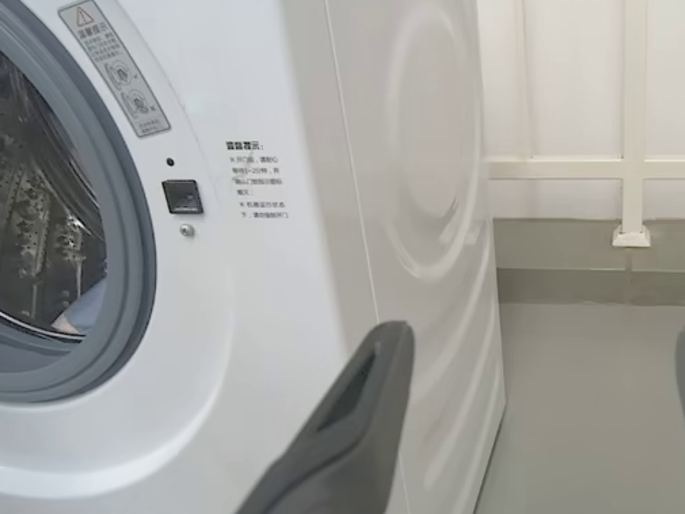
<question>Please estimate how far point (662, 231) lies from point (676, 117).
(A) 20.8 centimeters (B) 29.2 centimeters</question>
<answer>A</answer>
<question>Give me the range from the camera to point (620, 330).
(A) 58.1 centimeters (B) 255.0 centimeters (C) 155.8 centimeters (D) 95.2 centimeters</question>
<answer>D</answer>
<question>What distance separates point (168, 275) from the camera?
(A) 96.5 centimeters (B) 32.8 centimeters (C) 67.3 centimeters (D) 47.0 centimeters</question>
<answer>D</answer>
<question>How far would I have to move to get from point (168, 275) to point (620, 330) in a straight line?
(A) 72.1 centimeters (B) 106.8 centimeters</question>
<answer>A</answer>
<question>depth of point (174, 441)
(A) 34.2 centimeters (B) 117.8 centimeters (C) 78.0 centimeters (D) 51.7 centimeters</question>
<answer>D</answer>
<question>which one is more distant point (662, 231) or point (289, 277)
(A) point (662, 231) (B) point (289, 277)</question>
<answer>A</answer>
